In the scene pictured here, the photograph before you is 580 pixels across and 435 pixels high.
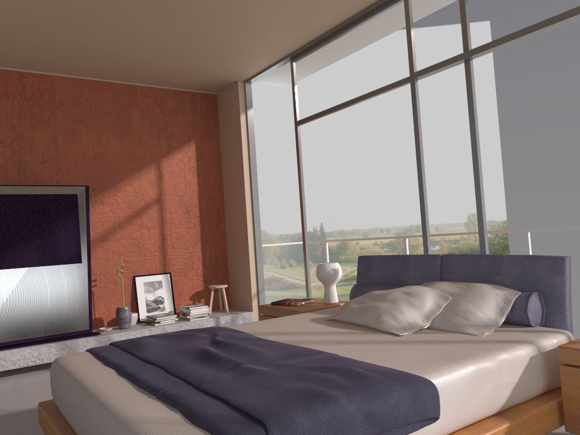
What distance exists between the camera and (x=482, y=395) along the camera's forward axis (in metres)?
2.11

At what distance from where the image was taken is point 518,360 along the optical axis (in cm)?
228

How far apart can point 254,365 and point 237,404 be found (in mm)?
491

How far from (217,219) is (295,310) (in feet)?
9.55

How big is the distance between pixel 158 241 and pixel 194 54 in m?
2.27

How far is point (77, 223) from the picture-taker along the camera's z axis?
17.3 feet

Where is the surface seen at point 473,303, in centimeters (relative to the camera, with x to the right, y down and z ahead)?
(103, 48, 282)

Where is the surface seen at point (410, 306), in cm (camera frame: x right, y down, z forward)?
(70, 52, 293)

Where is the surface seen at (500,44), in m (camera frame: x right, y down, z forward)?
(1.45, -1.20, 3.47)

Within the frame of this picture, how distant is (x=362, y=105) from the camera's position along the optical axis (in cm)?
2309

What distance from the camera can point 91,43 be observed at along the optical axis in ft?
16.0

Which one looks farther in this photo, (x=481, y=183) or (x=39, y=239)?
(x=39, y=239)

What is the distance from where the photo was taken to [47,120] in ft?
18.2

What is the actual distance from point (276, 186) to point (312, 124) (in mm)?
3351

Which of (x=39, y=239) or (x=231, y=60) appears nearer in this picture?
(x=39, y=239)

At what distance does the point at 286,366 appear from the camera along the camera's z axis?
2.12 m

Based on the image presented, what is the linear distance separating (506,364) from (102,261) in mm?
4725

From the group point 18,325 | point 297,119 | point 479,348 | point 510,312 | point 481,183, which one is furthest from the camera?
point 297,119

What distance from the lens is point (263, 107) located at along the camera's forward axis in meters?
23.5

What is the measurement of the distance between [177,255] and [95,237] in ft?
3.30

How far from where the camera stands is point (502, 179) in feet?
73.6

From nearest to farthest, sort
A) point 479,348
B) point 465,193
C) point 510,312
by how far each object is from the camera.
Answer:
1. point 479,348
2. point 510,312
3. point 465,193
